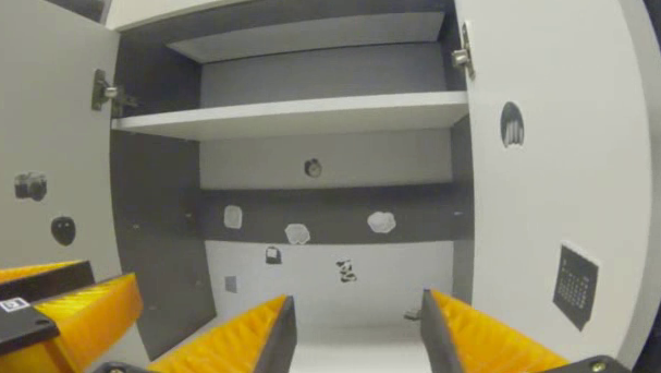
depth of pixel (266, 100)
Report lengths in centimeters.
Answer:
55.0 cm
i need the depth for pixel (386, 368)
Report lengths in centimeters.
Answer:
47.4 cm
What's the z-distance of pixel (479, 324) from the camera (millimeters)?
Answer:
111 mm
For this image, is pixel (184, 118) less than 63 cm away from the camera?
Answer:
Yes
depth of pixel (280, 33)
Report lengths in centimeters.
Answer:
43.9 cm
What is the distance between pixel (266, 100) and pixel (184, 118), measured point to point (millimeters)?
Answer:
208 mm
